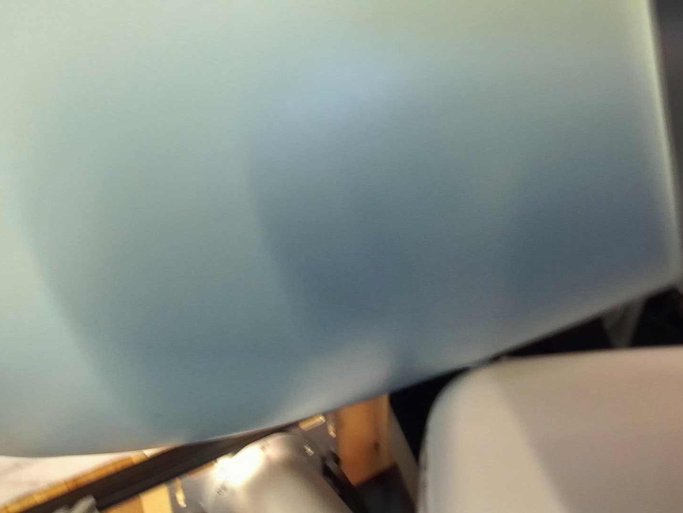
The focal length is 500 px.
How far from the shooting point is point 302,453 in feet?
1.754

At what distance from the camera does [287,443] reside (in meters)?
0.528

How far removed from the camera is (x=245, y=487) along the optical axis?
0.482 meters

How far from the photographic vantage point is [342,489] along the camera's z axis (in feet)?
1.890
